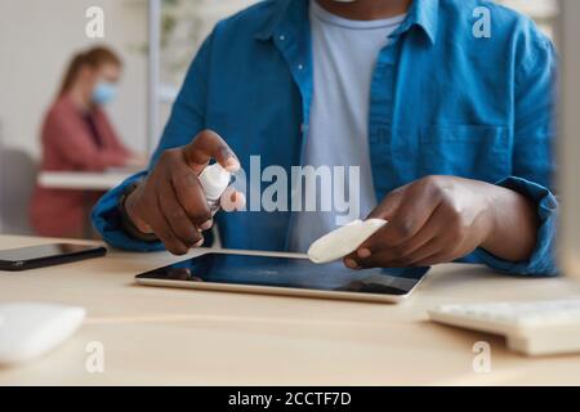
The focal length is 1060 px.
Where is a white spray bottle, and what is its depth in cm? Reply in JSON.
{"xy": [214, 184], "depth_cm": 104.4}
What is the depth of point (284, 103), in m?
1.426
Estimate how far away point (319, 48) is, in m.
1.470
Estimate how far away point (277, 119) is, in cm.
142.6
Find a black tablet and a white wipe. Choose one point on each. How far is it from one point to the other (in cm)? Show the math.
Black tablet: at (285, 278), depth ~ 97.2 cm
White wipe: at (343, 240), depth ~ 92.8 cm
Gap across the image ~ 6.3 cm
Depth gap = 97.2 - 92.8 = 4.4 cm
Straight-line distance = sqrt(gap across the image**2 + depth gap**2) = sqrt(6.3**2 + 4.4**2) = 7.7 cm
